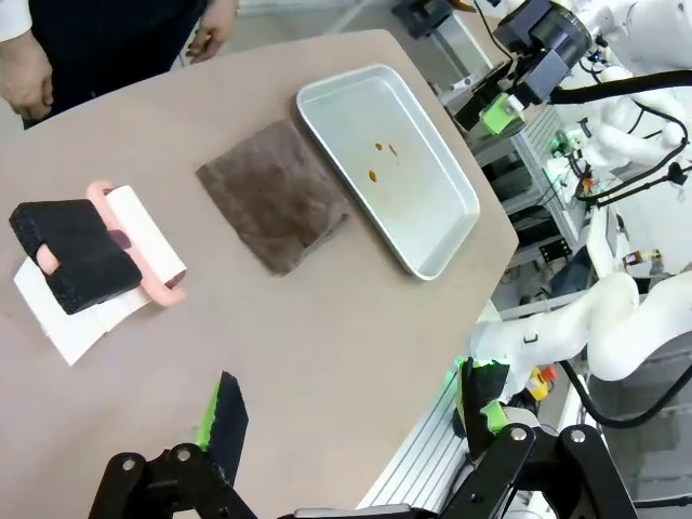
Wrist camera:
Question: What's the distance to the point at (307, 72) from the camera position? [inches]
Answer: About 23.4 inches.

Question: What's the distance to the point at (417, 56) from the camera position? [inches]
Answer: About 115.3 inches.

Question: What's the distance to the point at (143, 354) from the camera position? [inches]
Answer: About 13.6 inches.

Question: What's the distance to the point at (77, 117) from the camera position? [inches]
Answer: About 13.6 inches.

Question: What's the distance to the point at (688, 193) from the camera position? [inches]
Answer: About 93.4 inches.

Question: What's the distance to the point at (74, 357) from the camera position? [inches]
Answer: About 11.5 inches.

